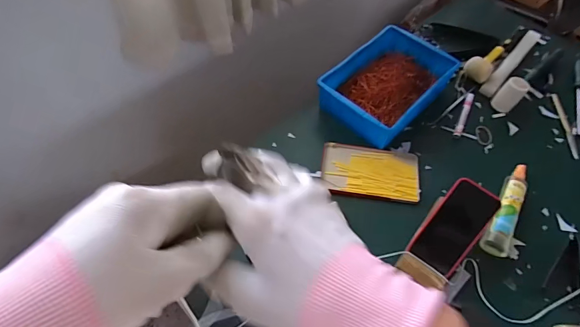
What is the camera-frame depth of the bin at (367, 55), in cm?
85.7
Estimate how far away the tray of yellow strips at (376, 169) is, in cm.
78.1
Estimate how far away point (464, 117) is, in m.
0.850
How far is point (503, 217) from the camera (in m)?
0.695
